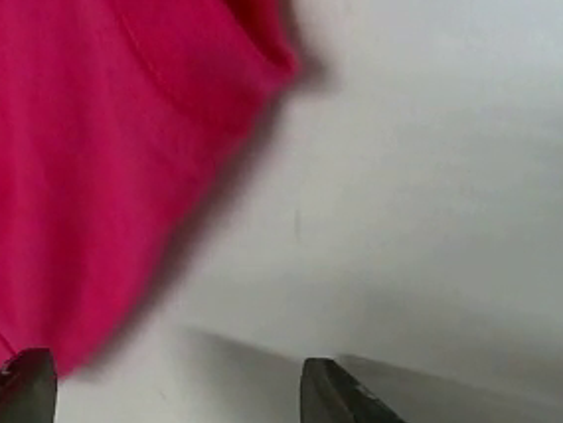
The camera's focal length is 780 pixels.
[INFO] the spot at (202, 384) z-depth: 18.1cm.
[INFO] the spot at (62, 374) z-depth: 19.7cm.
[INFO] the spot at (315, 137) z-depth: 14.1cm.
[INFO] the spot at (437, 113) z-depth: 12.6cm.
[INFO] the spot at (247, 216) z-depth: 15.6cm.
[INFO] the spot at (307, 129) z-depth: 14.1cm.
